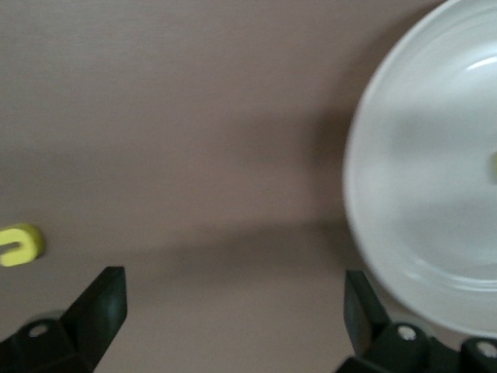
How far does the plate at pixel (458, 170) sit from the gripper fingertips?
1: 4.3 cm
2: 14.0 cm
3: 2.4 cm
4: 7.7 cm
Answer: 2
